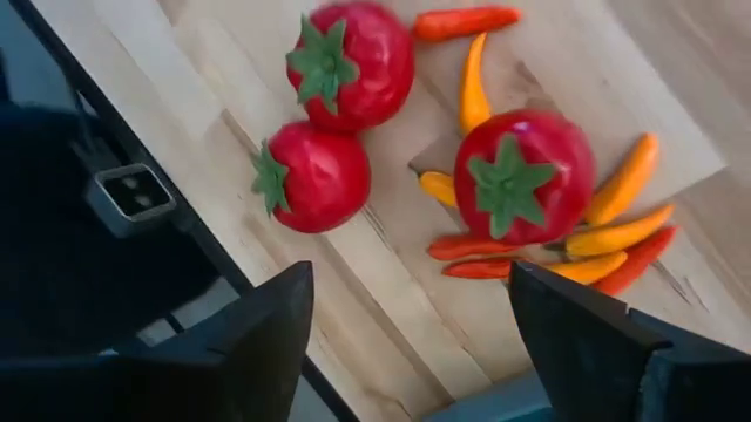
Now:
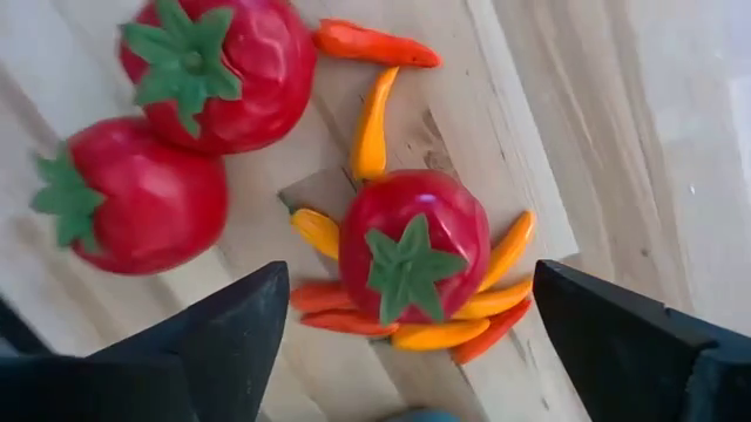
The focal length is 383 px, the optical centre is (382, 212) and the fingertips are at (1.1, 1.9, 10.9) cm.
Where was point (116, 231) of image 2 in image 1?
[298, 194]
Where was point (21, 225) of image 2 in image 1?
[248, 221]
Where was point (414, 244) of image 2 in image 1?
[510, 163]
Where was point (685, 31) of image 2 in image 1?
out of view
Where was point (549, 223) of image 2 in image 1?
[677, 141]
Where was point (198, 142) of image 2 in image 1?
[339, 119]
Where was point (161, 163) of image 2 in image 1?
[320, 144]
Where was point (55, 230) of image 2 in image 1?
[265, 204]
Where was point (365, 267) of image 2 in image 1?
[472, 193]
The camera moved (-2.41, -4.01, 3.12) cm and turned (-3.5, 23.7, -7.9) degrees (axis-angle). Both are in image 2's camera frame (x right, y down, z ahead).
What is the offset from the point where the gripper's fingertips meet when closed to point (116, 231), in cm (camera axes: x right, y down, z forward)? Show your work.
In image 1: (298, 194)
Lens distortion: small
Without the rotation = (298, 194) rotated by (3.5, -23.7, 7.9) degrees = (109, 138)
Shift in y = 138 - 231 = -93 px
Pixels from centre = 138 - 212 = -74 px
Depth = (focal length * move down - pixels from centre * move ahead) / shift = (383 * (-4.01) - (-74) * 3.12) / (-93) = (-1535.83 - (-230.88)) / (-93) = -1304.95 / (-93) = 14.0 cm
Right of the camera = (x - centre x) * depth / focal length = (116 - 382) * 14.0 / 383 = -9.7 cm
Down from the camera = (y - centre y) * depth / focal length = (231 - 212) * 14.0 / 383 = 0.7 cm
Offset = (right, down, depth) - fingertips = (-9.7, 0.7, 14.0) - (1.1, 1.9, 10.9) = (-10.8, -1.2, 3.1) cm
Would the fingertips close on that exact spot? no
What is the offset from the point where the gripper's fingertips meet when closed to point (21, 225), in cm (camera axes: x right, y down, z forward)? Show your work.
In image 1: (248, 221)
Lens distortion: small
Without the rotation = (248, 221) rotated by (3.5, -23.7, 7.9) degrees = (27, 159)
Shift in y = 159 - 225 = -66 px
Pixels from centre = 159 - 212 = -53 px
Depth = (focal length * move down - pixels from centre * move ahead) / shift = (383 * (-4.01) - (-53) * 3.12) / (-66) = (-1535.83 - (-165.36)) / (-66) = -1370.47 / (-66) = 20.8 cm
Right of the camera ~ -19.9 cm
Down from the camera ~ 0.7 cm
Offset = (right, down, depth) - fingertips = (-19.9, 0.7, 20.8) - (1.1, 1.9, 10.9) = (-21.0, -1.2, 9.9) cm
Would the fingertips close on that exact spot? no
